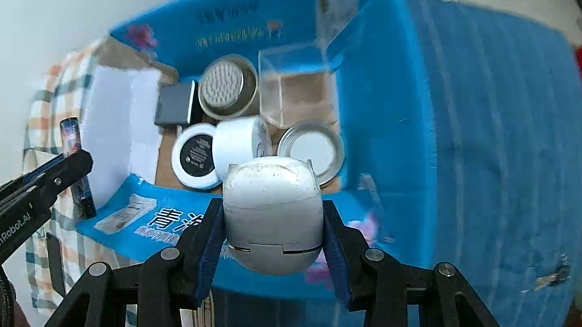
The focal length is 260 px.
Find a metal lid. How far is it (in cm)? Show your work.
Pixel: (313, 142)
Edges: (288, 129), (341, 166)
Apparent size = √((341 − 288)² + (166 − 129)²) = 65 px
Real size ≈ 6.6 cm
Depth = focal length × real size ÷ apparent size = 260 × 6.6 ÷ 65 = 26.4 cm
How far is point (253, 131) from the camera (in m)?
0.242
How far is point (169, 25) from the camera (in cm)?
24.0
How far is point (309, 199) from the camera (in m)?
0.099
